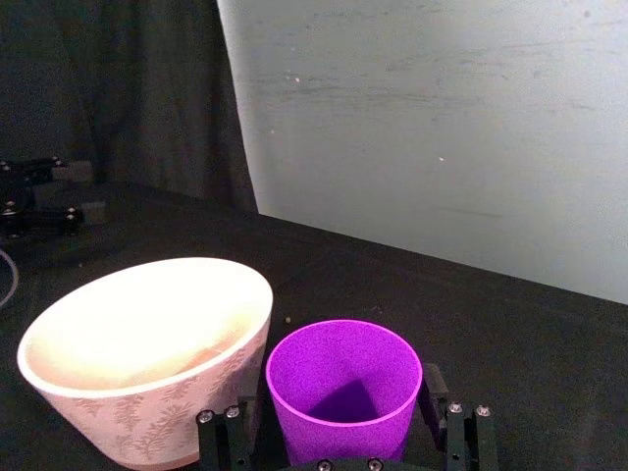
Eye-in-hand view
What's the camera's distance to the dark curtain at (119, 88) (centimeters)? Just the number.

78.6

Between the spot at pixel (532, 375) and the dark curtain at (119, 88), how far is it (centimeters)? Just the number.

85.6

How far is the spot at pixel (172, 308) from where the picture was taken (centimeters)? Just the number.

28.0

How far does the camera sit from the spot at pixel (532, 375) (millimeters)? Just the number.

266

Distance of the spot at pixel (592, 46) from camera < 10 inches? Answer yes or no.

no

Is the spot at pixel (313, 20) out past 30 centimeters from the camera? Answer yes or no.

yes

